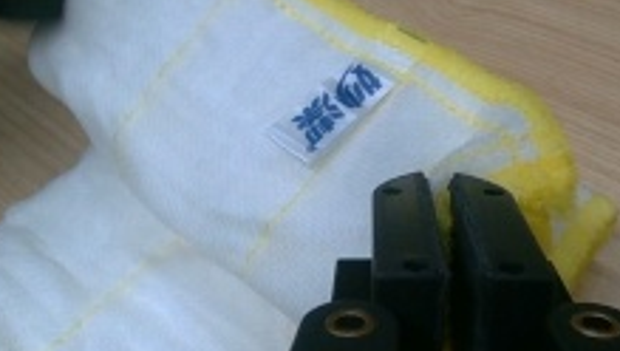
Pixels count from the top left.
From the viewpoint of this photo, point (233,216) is 11.2cm away.
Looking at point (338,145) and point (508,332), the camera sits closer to point (508,332).
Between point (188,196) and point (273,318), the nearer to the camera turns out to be point (188,196).
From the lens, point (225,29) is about 13.3cm away.
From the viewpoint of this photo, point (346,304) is 7.3cm away.
